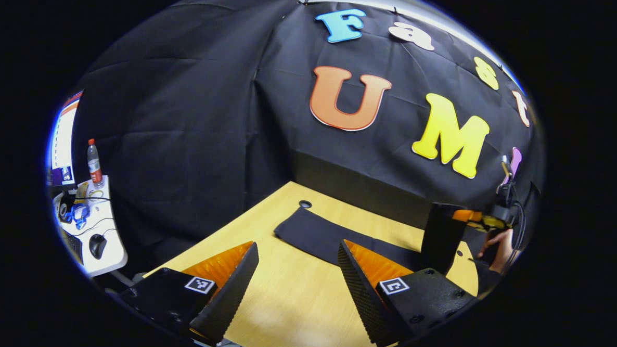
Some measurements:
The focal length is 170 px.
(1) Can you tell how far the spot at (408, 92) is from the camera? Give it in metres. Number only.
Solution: 0.475
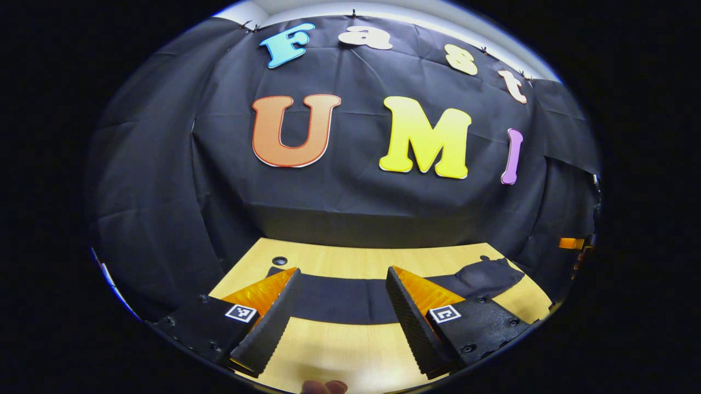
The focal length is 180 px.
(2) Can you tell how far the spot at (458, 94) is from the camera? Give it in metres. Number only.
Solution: 0.434
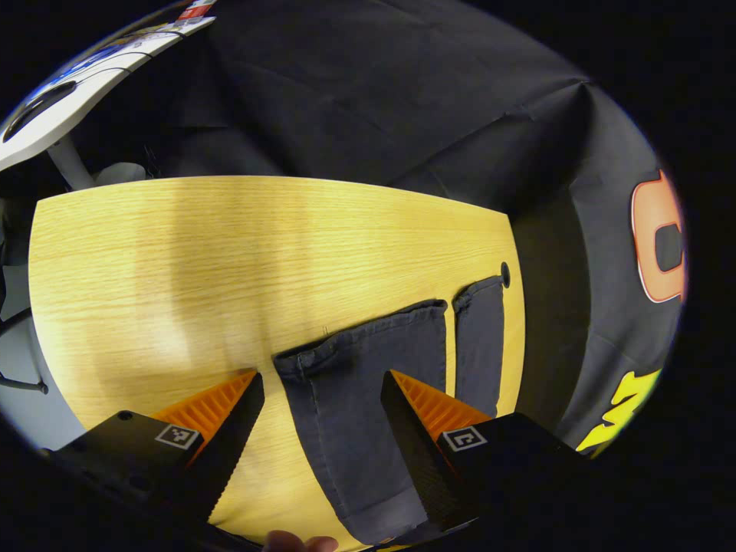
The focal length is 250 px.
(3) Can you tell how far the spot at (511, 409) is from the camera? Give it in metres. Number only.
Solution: 0.519
